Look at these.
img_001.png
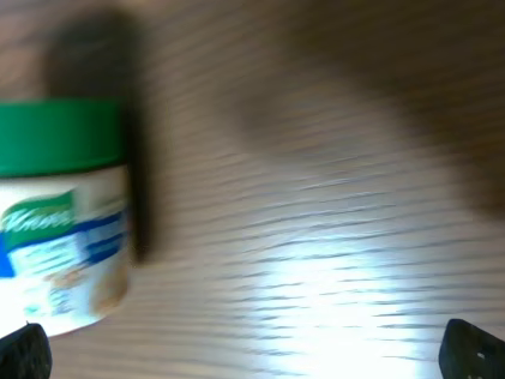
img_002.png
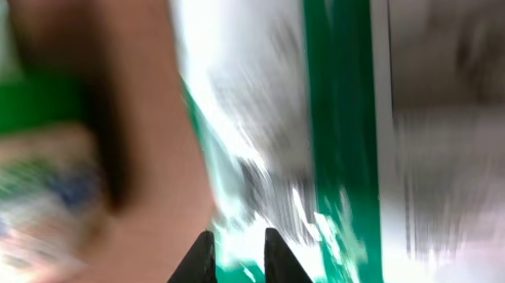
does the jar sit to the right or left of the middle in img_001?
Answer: Left.
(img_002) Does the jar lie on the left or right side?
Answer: Left.
